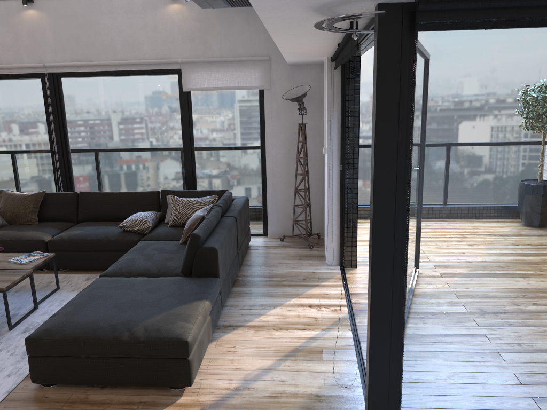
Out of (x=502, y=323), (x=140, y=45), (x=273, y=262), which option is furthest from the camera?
(x=140, y=45)

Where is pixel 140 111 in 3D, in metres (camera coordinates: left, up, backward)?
(1.61, 1.22, -5.73)

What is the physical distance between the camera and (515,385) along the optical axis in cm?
229

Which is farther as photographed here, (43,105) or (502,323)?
(43,105)

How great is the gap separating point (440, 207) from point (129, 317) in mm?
1967

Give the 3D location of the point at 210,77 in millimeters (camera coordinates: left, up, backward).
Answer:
(727, 1560, -5486)

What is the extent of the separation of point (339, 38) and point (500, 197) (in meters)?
1.51

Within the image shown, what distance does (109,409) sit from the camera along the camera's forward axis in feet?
8.79

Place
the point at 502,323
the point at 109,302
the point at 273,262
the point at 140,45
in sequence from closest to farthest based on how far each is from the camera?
the point at 502,323, the point at 109,302, the point at 273,262, the point at 140,45

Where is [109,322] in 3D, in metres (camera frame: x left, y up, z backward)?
(1.01, -0.68, -2.90)

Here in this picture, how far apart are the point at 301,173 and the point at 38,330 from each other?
3350mm

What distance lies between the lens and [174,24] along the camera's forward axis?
17.7 ft

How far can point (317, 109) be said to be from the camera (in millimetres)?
5496

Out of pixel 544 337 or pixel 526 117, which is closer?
pixel 526 117

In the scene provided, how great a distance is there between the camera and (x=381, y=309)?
2205 millimetres

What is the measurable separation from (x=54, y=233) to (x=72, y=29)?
238 cm

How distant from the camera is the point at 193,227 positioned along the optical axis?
4.46 meters

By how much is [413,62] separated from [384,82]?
0.14 metres

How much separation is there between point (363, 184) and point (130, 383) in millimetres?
4717

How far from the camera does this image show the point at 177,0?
5325mm

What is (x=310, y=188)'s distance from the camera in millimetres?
5722

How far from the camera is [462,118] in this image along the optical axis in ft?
6.62
